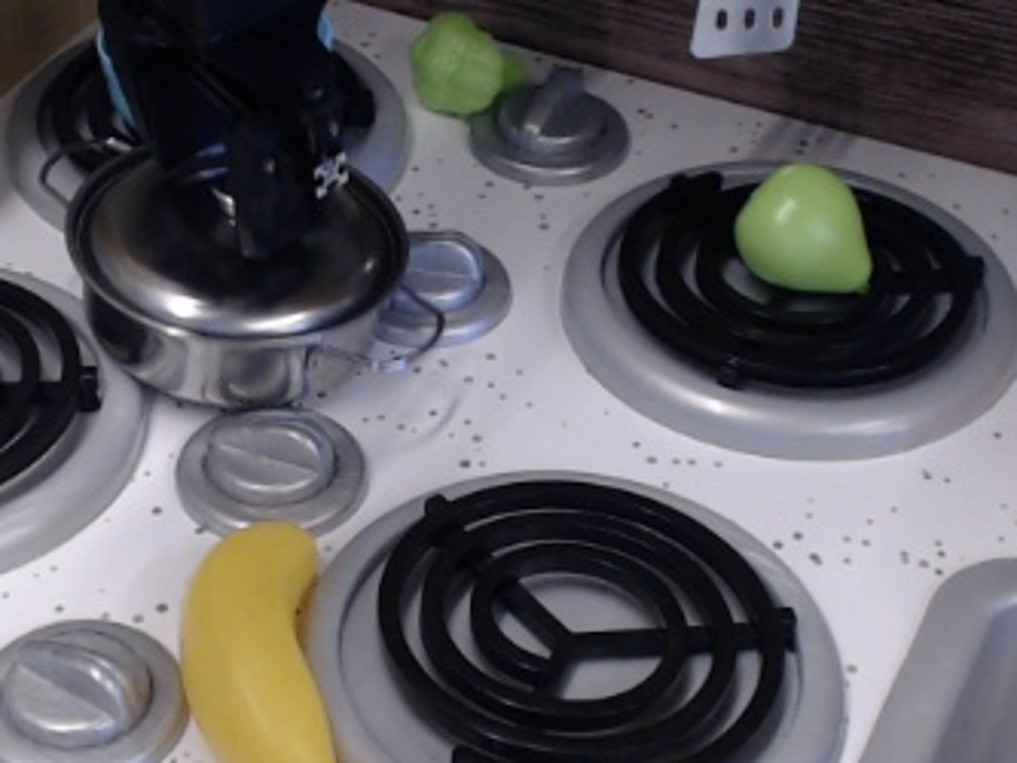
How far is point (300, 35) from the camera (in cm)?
46.8
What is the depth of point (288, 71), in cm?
46.1
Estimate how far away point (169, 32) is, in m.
0.472
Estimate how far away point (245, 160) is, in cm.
47.4
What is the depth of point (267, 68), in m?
0.462
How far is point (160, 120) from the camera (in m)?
0.528
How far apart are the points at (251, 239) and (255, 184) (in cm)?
2.9
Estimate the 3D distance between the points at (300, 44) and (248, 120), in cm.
2.4
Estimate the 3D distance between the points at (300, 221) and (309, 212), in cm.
0.4
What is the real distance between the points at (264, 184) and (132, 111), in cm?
7.0
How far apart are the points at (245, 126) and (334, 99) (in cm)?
2.9
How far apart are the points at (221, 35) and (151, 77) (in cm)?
5.4
